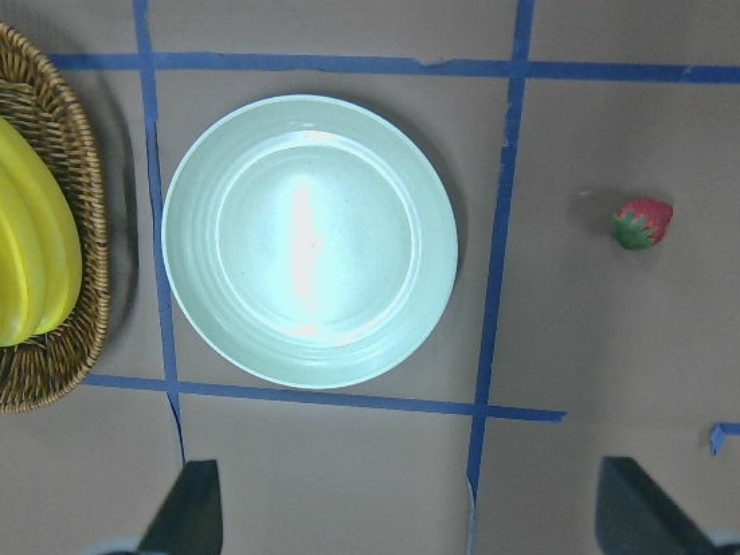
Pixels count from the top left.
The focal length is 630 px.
What's the horizontal offset of the plate located at (308, 229) from the tool tip in this view?
Answer:
5.5 centimeters to the left
sideways + vertical offset from gripper axis to the red strawberry located at (642, 221)
Answer:
15.3 centimeters to the right / 5.2 centimeters up
how far ahead along the gripper direction is the red strawberry located at (642, 221)
Answer:
24.1 centimeters
Along the approach vector, what's the offset from the TCP to the plate located at (308, 229)?
Answer:
28.2 centimeters
Do the fingers need to come up or go down in the wrist cam's view to aim at the plate located at (308, 229)?
Answer:
Up
